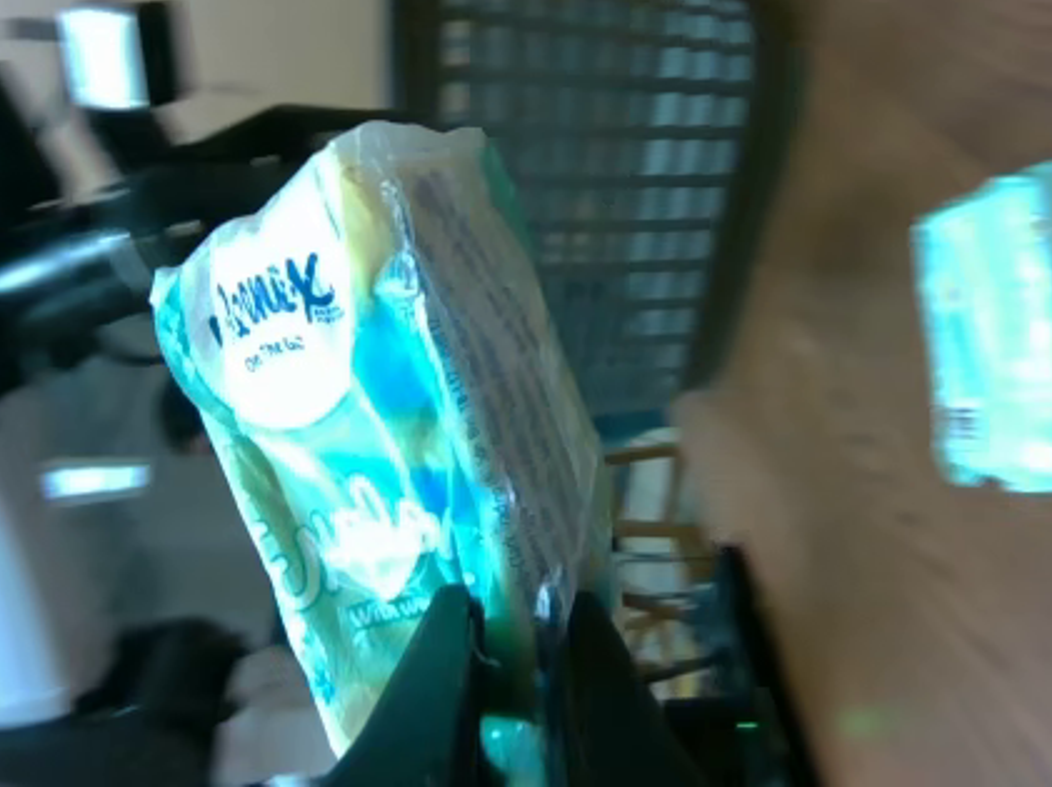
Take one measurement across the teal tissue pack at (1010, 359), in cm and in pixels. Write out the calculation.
True size ~ 12.0 cm
Endpoints: (1000, 179), (1018, 490)
Size in pixels = sqrt((1018 - 1000)**2 + (490 - 179)**2) = 312 px
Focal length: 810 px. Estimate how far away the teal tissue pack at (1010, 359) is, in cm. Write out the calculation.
Distance = focal length * true size / size in pixels = 810 * 12.0 / 312 = 31.2 cm
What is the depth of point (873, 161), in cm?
45.1
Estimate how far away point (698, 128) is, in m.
0.554
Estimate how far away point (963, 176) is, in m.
0.373
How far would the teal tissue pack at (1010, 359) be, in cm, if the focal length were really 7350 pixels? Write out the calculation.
Distance = focal length * true size / size in pixels = 7350 * 12.0 / 312 = 282.7 cm
